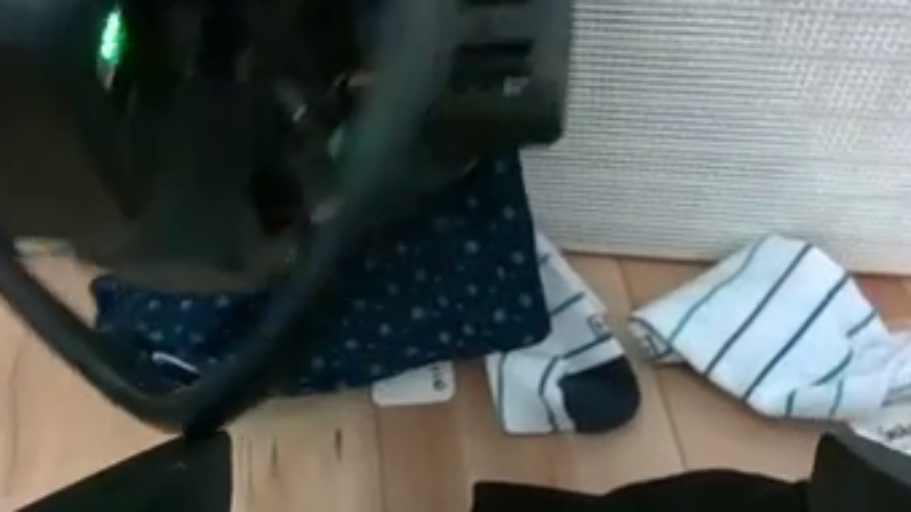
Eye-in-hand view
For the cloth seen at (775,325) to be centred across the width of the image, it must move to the left.
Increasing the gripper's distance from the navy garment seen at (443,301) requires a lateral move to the right.
